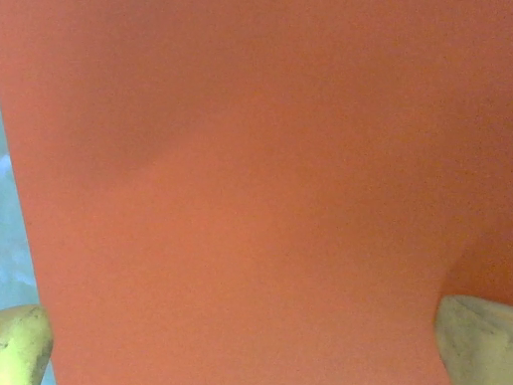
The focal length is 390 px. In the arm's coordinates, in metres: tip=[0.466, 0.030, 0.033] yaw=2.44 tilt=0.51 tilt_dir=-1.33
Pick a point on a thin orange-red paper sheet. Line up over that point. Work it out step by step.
Thin orange-red paper sheet: at (277, 132)
Going straight down, the gripper lands at: (270, 285)
Gap right in the image: about 0.004 m
Gap up in the image: about 0.044 m
Image right, in the arm's axes = (cos(yaw), sin(yaw)) = (cos(2.44), sin(2.44)) = (-0.764, 0.645)
Image up, in the arm's axes = (-sin(yaw), cos(yaw)) = (-0.645, -0.764)
Move = gap right * image right + gap up * image up = 0.004 * (-0.764, 0.645) + 0.044 * (-0.645, -0.764) = (-0.031, -0.031) m
Target = tip + move = (0.466, 0.030) + (-0.031, -0.031) = (0.435, -0.001) m
Length of the move = sqrt((-0.031)^2 + (-0.031)^2) = 0.044 m
Lined up to begin with (within 0.02 m)? 0.044 >= 0.02, so no
